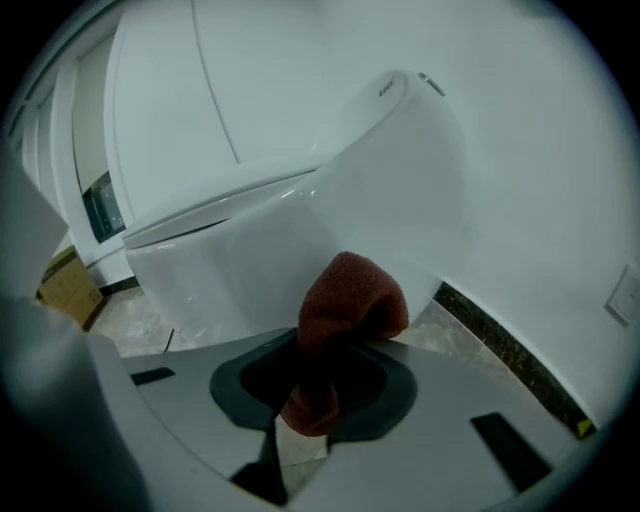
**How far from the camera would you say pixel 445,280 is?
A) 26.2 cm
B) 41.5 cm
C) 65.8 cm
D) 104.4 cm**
B) 41.5 cm

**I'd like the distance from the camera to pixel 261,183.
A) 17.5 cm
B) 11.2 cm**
B) 11.2 cm

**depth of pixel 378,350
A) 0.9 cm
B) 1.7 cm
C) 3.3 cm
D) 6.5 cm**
D) 6.5 cm

